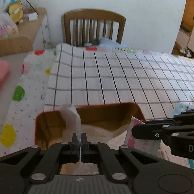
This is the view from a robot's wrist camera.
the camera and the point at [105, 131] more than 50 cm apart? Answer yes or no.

no

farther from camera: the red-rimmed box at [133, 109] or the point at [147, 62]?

That would be the point at [147, 62].

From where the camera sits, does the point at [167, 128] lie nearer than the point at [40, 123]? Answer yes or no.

yes

